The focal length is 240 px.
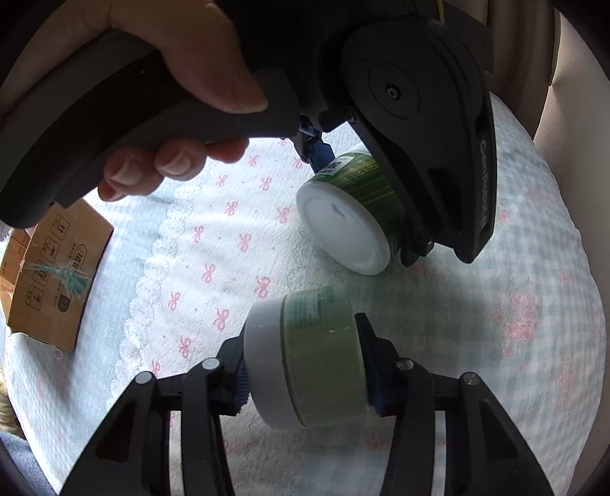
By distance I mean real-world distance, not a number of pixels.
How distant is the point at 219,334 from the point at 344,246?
10.2cm

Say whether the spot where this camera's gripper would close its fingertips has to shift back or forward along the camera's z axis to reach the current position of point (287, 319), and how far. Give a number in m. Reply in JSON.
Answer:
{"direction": "back", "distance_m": 0.041}

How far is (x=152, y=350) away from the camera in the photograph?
0.149 metres

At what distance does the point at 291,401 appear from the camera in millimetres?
74

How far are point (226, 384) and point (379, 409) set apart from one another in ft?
0.181

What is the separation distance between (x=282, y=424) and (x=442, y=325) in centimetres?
11.2

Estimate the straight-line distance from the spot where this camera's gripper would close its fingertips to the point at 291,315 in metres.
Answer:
0.043

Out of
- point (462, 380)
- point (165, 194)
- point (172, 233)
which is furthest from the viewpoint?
point (165, 194)

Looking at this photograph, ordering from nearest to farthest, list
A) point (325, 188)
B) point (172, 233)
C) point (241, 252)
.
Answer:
1. point (325, 188)
2. point (241, 252)
3. point (172, 233)

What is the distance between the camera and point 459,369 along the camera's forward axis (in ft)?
0.369

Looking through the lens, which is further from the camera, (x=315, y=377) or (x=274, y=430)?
(x=274, y=430)

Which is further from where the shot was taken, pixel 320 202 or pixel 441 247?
pixel 441 247

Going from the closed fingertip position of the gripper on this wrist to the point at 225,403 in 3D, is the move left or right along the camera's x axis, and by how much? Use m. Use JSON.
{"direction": "left", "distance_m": 0.028}

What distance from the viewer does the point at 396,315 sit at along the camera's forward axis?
0.448 ft

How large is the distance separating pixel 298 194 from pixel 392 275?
0.263 feet

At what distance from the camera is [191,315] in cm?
15.7

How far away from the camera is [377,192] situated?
108 mm

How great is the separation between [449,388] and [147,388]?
11.0 cm

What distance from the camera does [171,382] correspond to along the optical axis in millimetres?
71

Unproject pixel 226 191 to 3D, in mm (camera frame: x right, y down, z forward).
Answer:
(-74, -65, 205)

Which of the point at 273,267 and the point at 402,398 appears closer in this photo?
the point at 402,398

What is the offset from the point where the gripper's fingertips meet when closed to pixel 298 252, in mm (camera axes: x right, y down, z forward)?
(-6, -43, 39)

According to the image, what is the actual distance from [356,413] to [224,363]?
0.055 meters

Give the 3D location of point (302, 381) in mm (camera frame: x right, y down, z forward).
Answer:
(-1, 43, 75)

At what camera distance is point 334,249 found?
0.147 metres

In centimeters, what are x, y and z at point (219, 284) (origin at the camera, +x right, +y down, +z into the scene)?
(-6.3, 1.7, 16.6)

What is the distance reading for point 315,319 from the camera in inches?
3.38
